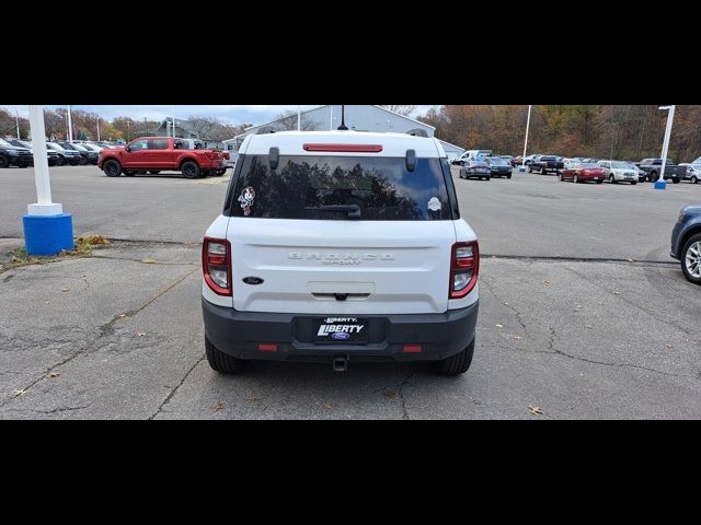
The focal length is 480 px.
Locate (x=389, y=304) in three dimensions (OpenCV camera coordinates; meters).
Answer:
(0.26, 0.29, 3.21)

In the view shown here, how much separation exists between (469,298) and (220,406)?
196 cm

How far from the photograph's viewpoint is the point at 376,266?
3154mm

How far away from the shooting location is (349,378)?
3926 mm

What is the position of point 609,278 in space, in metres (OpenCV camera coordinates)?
(4.03, 0.25, 7.39)

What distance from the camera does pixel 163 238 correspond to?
9547 millimetres

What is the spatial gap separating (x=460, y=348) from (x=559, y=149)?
79924mm

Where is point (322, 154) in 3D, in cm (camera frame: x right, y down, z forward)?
(-19, -75, 332)

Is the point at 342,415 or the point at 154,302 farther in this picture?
the point at 154,302

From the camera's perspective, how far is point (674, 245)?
737cm

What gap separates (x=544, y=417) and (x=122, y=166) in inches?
1018

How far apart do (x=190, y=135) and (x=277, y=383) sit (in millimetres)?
74639

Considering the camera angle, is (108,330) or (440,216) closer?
(440,216)

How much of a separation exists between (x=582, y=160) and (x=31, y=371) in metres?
41.3

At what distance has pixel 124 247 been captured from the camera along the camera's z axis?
28.5 ft

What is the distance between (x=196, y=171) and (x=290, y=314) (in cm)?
2363

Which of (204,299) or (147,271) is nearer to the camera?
(204,299)

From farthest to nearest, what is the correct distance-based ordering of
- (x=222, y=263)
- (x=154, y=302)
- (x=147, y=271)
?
(x=147, y=271) > (x=154, y=302) > (x=222, y=263)

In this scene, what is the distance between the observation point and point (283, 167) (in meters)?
3.31

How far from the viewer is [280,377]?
3932 mm

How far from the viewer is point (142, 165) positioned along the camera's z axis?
81.2 feet

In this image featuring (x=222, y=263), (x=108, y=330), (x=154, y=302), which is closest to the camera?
(x=222, y=263)

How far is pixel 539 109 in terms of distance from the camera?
78.0 metres
